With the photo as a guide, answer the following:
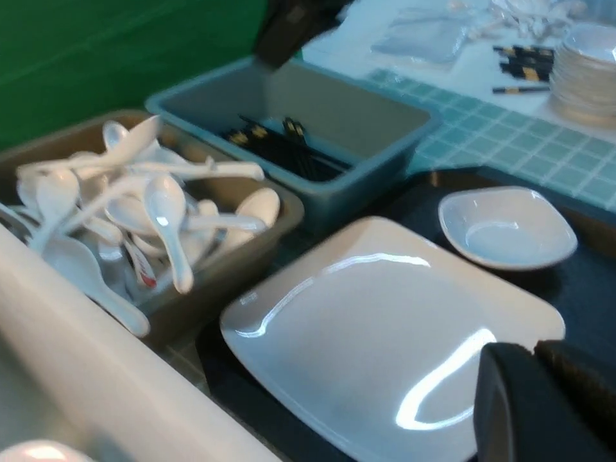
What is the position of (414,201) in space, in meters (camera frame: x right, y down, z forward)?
(0.128, -0.036, 0.702)

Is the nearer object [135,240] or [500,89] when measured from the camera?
[135,240]

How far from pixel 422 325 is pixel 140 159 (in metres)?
0.336

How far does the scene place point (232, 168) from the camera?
0.585 meters

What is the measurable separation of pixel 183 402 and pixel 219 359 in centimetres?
17.8

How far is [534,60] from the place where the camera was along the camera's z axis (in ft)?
3.390

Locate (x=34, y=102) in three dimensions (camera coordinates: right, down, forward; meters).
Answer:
(-0.294, -0.138, 0.625)

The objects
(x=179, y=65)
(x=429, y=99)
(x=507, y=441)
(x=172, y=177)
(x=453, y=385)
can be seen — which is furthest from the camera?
(x=429, y=99)

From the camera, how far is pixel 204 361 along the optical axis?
487 mm

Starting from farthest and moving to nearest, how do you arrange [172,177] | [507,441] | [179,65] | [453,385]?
[179,65], [172,177], [453,385], [507,441]

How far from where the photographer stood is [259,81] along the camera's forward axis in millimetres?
831

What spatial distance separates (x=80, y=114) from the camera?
671mm

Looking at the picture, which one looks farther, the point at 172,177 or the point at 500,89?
the point at 500,89

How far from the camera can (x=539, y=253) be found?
0.594m

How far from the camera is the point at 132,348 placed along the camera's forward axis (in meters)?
0.336

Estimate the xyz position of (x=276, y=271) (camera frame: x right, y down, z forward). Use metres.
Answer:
(-0.033, 0.042, 0.608)

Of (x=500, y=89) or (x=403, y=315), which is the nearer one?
(x=403, y=315)

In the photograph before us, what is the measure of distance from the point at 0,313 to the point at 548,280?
50.0 centimetres

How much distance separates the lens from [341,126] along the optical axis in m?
0.797

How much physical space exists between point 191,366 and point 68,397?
0.109 m

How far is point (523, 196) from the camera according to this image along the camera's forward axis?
0.651m

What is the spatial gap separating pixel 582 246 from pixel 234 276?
1.238ft

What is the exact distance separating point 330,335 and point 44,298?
24.6 cm
